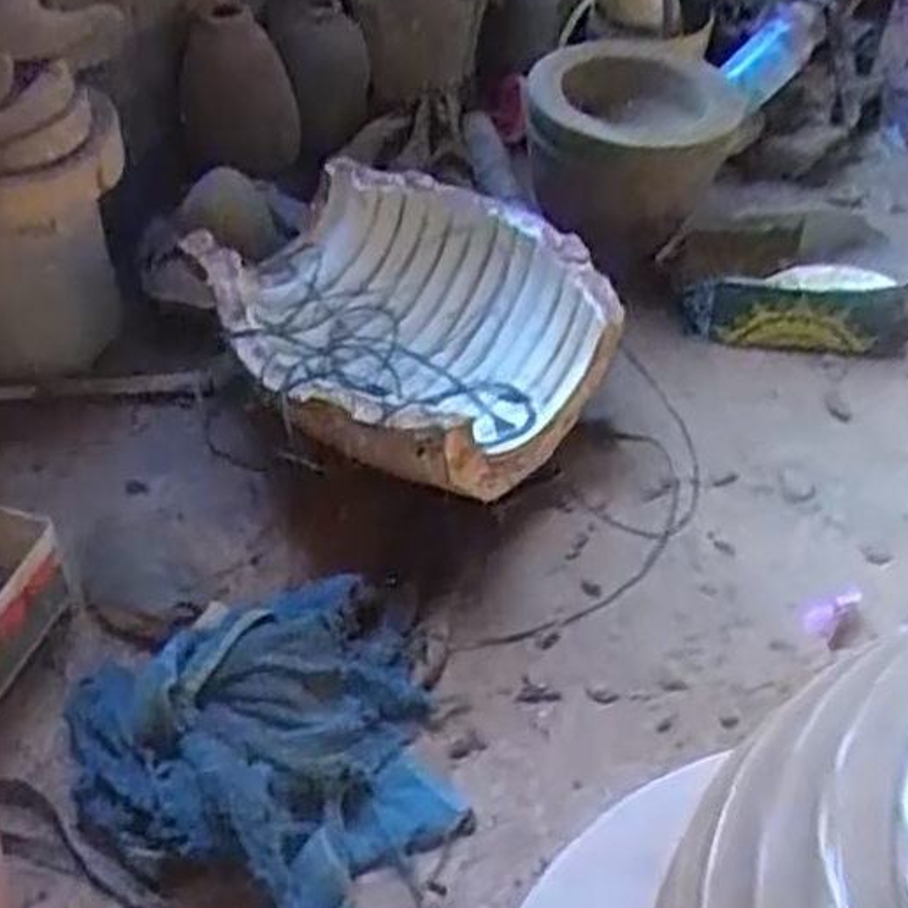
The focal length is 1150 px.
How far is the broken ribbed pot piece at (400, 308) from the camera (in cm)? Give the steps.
Endpoints: (180, 239), (600, 384)
Actual size: about 41.1 cm
Size in the image = sqrt((600 - 180)^2 + (384 - 239)^2) = 444 px
Depth = focal length * actual size / size in the image = 1150 * 41.1 / 444 = 106.5 cm
